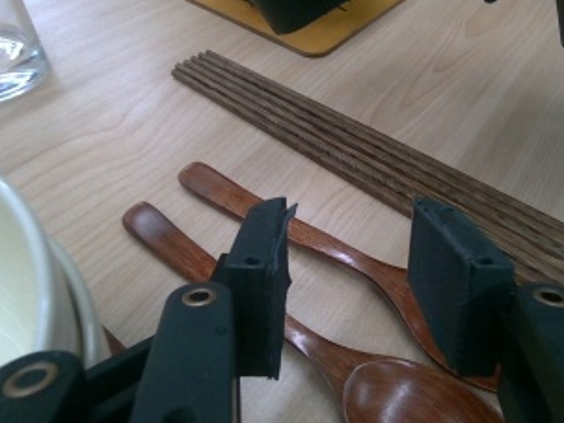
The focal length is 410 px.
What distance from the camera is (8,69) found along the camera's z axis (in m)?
0.235

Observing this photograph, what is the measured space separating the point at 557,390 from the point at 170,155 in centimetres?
19.8

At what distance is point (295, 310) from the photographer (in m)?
0.165

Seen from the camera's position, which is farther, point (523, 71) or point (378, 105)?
point (523, 71)

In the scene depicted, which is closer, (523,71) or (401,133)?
(401,133)

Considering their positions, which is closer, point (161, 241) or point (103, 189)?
point (161, 241)

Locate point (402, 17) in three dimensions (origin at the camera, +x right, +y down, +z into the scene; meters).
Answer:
(0.095, -0.153, 0.310)

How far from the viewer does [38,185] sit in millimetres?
204

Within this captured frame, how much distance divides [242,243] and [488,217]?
15.1 centimetres

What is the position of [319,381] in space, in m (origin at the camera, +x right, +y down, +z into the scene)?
(0.014, 0.062, 0.148)

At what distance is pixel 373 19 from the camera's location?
302 mm

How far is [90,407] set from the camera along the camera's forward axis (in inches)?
2.40

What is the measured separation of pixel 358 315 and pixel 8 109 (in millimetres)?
224

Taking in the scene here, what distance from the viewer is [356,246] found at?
18.3cm

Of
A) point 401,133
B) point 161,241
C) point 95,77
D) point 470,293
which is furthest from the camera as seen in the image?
point 95,77

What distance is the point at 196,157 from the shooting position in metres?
0.216

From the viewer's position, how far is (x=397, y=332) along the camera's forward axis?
0.523ft

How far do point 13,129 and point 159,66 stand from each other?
90 mm

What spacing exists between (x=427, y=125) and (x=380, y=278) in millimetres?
112

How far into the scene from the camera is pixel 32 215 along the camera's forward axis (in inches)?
3.40

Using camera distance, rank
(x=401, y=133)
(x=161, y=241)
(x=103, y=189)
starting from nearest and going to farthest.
1. (x=161, y=241)
2. (x=103, y=189)
3. (x=401, y=133)

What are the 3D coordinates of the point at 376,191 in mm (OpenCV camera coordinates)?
(47, -10, 197)

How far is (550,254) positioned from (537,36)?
0.697 feet
